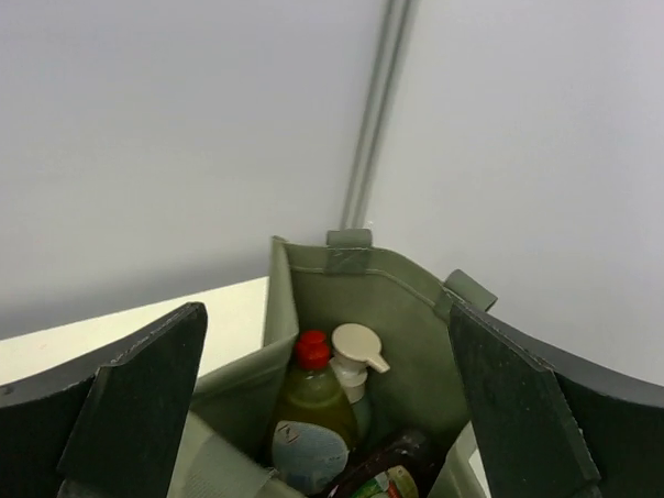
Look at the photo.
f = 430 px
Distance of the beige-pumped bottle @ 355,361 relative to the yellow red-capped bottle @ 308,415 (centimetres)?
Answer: About 6.4 centimetres, straight-line.
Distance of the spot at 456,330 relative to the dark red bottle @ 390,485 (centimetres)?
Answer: About 32.7 centimetres, straight-line.
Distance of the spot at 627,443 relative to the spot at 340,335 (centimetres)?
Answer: About 35.5 centimetres, straight-line.
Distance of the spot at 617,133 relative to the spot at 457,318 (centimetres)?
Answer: About 32.6 centimetres, straight-line.
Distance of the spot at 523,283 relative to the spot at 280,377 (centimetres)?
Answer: About 31.3 centimetres, straight-line.
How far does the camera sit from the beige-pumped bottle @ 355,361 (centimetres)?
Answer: About 39.5 centimetres.
